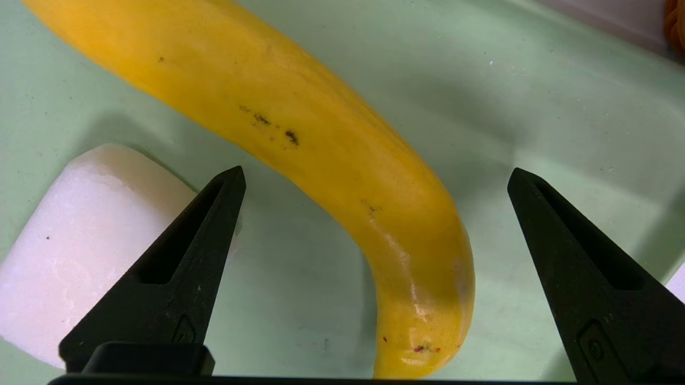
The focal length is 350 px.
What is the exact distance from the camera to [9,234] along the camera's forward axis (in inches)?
5.71

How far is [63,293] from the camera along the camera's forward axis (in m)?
0.121

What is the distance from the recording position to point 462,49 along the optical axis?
0.119 metres

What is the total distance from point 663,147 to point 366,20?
119mm

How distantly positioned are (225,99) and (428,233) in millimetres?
69

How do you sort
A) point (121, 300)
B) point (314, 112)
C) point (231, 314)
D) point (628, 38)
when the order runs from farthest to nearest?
point (231, 314) > point (628, 38) > point (314, 112) > point (121, 300)

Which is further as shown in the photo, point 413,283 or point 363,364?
point 363,364

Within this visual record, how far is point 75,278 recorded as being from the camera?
119 mm

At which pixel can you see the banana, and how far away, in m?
(331, 149), 0.094 m

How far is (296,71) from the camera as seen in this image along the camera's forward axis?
8.9 cm

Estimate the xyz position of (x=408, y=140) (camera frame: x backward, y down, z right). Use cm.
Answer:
(-12.9, -2.0, 2.3)

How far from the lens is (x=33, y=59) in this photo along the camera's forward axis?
4.85 inches

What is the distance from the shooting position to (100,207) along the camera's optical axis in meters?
0.111

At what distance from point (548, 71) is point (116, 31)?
13.4cm

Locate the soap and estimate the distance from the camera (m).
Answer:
(80,235), 0.114 m

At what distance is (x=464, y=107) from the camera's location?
0.125 metres

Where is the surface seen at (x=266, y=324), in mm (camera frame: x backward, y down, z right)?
(-156, 59, -36)

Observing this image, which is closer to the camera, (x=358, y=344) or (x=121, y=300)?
(x=121, y=300)

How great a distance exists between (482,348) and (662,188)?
0.321 feet
